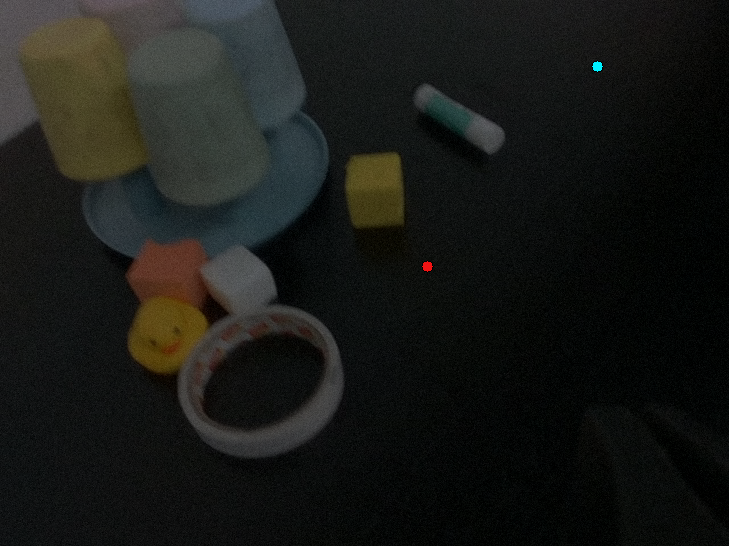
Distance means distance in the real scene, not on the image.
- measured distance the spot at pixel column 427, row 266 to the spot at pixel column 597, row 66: 0.272 metres.
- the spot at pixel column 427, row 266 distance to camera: 0.459 metres.
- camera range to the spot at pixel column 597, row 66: 0.597 metres.
